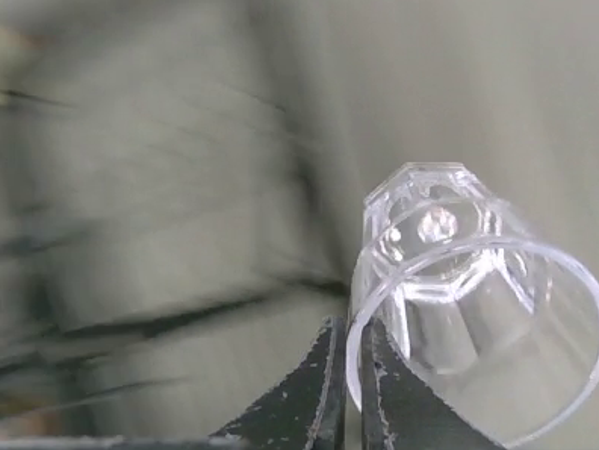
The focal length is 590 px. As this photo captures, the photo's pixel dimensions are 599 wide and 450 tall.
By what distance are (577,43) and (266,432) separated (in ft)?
1.26

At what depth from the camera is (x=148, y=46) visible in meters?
0.56

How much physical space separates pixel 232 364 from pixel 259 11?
0.30 meters

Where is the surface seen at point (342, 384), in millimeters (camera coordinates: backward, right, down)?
(-102, 8, 27)

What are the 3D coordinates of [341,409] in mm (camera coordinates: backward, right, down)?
(-86, 6, 27)

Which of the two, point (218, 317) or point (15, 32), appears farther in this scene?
point (15, 32)

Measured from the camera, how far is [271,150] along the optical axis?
0.49 meters

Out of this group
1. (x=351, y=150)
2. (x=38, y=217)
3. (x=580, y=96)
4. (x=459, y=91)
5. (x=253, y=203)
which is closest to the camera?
(x=580, y=96)

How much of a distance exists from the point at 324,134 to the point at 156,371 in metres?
0.28

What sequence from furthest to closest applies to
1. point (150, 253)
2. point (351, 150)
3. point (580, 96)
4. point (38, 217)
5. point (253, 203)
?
point (38, 217) > point (150, 253) > point (253, 203) > point (351, 150) > point (580, 96)

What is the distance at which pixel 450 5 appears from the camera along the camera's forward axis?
1.392 ft

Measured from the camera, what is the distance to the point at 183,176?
54.0 centimetres

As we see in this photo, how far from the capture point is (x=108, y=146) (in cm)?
59.2

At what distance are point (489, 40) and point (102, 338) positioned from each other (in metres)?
0.42

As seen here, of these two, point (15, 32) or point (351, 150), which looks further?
point (15, 32)

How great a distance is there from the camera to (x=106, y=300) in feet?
2.00

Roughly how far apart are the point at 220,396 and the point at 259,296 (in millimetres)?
102

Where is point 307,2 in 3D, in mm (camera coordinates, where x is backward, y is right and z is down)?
(-476, 8, -176)

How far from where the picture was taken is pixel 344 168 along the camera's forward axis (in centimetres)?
45.8

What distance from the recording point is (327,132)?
46.6 cm

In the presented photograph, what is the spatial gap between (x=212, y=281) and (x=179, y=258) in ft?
0.14

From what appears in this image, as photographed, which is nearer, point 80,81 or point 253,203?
point 253,203

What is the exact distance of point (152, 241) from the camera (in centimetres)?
56.3
